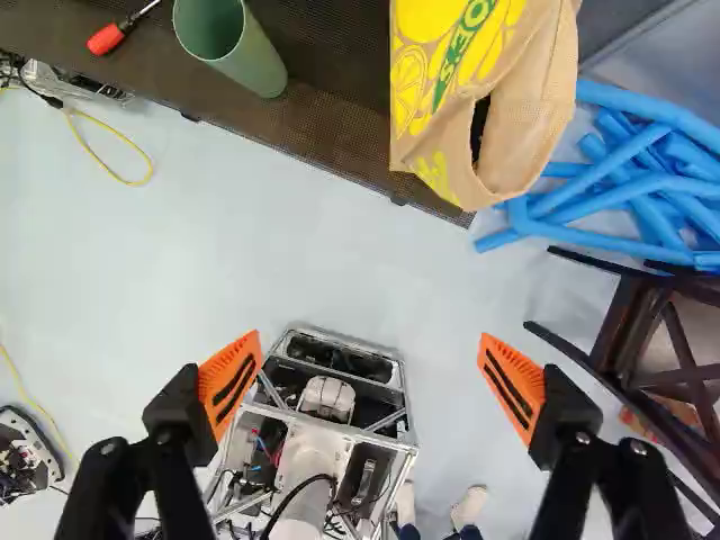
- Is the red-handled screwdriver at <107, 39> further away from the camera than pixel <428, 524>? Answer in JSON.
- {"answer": false}
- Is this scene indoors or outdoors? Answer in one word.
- Indoors
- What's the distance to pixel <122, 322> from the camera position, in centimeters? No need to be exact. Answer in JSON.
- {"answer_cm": 129}
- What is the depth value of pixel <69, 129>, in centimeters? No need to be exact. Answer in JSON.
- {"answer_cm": 106}
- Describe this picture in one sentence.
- Two orange-tipped gripper fingers reach over a pale floor with a metal-framed machine between them, while a green cup and a bag printed with lemons sit on a dark mesh surface near a pile of blue foam-like tubes.
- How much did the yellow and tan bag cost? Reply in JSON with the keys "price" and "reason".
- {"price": null, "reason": "The photo doesn't show what the bag cost."}
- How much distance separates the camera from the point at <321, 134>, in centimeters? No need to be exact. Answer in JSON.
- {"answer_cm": 47}
